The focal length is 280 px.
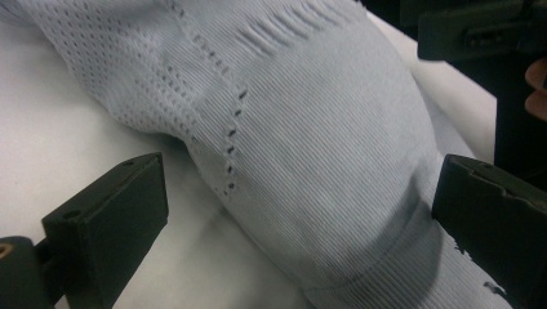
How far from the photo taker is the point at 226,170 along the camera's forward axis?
0.11 metres

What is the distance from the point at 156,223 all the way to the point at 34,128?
94mm

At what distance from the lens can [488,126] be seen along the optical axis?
268 millimetres

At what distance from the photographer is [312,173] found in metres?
0.10

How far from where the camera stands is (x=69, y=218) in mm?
54

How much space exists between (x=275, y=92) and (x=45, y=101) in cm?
11.7

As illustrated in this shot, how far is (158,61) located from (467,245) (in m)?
0.12

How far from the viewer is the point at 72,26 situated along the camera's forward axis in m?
0.12

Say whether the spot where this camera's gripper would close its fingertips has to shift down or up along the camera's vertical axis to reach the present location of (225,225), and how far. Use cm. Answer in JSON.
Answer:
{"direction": "down", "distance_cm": 2.6}

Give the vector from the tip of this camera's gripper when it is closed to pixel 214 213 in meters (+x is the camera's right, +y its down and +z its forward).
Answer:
(-0.037, 0.020, 0.019)

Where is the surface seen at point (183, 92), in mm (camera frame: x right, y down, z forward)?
(-35, -25, 111)

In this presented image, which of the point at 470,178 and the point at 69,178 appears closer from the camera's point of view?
the point at 470,178

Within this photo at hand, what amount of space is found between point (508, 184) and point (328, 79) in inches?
2.48

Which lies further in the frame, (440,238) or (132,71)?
(132,71)

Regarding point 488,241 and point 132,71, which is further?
point 132,71

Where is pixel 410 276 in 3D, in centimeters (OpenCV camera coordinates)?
(5.0, 4.4, 10.1)

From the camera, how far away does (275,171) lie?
0.336ft

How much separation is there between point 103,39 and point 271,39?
7.2 cm

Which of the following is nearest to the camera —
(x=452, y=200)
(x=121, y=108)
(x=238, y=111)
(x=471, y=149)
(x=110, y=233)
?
(x=110, y=233)

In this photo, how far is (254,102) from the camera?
0.10 meters

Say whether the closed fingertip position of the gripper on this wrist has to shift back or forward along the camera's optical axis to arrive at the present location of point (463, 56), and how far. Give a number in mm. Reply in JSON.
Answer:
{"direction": "forward", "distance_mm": 25}

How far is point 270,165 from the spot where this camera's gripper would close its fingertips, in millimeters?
16

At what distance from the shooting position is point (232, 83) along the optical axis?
4.18 inches

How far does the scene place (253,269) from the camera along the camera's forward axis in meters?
0.12

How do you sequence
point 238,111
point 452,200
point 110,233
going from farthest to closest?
point 238,111, point 452,200, point 110,233

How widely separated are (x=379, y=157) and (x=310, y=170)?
0.03 metres

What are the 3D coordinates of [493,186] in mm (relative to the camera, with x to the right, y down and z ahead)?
(56, 8, 70)
